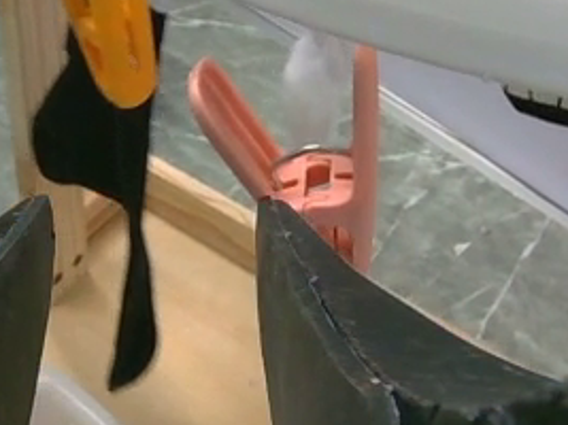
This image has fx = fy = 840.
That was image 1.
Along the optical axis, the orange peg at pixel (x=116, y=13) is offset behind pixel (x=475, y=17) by 3.4 inches.
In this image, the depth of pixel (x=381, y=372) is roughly 3.1 inches.
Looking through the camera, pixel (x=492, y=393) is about 2.8 inches away.
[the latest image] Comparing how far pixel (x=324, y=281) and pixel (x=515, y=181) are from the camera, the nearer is pixel (x=324, y=281).
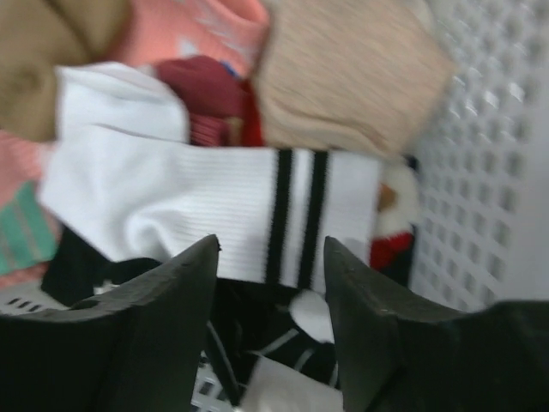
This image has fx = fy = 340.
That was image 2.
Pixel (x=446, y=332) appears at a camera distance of 1.7 inches.
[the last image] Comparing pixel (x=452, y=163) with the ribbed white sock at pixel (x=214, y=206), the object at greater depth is the ribbed white sock at pixel (x=214, y=206).
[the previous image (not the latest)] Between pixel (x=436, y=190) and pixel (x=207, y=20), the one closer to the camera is pixel (x=436, y=190).
